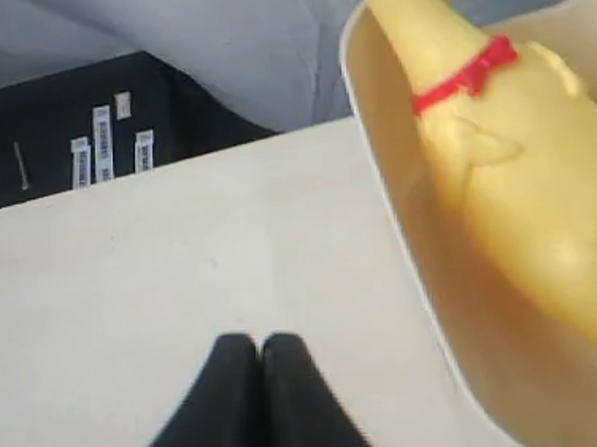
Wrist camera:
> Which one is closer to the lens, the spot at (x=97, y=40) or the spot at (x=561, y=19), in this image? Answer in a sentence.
Between the spot at (x=97, y=40) and the spot at (x=561, y=19), the one closer to the camera is the spot at (x=561, y=19).
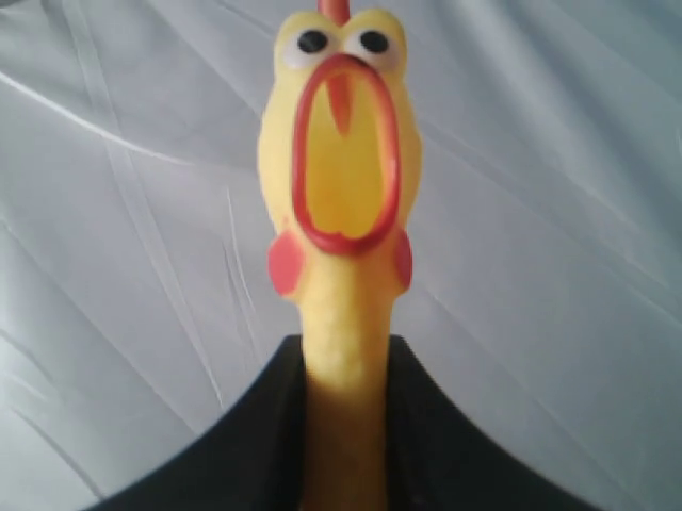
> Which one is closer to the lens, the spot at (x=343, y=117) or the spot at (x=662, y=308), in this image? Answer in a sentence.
Between the spot at (x=343, y=117) and the spot at (x=662, y=308), the one closer to the camera is the spot at (x=343, y=117).
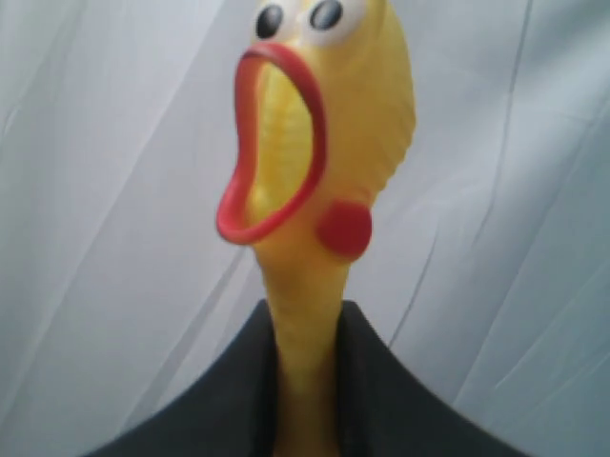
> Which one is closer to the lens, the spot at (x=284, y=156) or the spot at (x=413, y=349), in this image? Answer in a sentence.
Between the spot at (x=284, y=156) and the spot at (x=413, y=349), the one closer to the camera is the spot at (x=284, y=156).
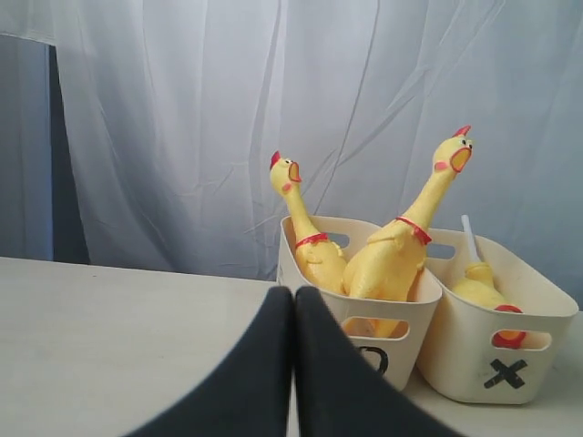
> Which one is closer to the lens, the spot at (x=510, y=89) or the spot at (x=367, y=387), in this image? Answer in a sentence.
Between the spot at (x=510, y=89) and the spot at (x=367, y=387), the one closer to the camera is the spot at (x=367, y=387).
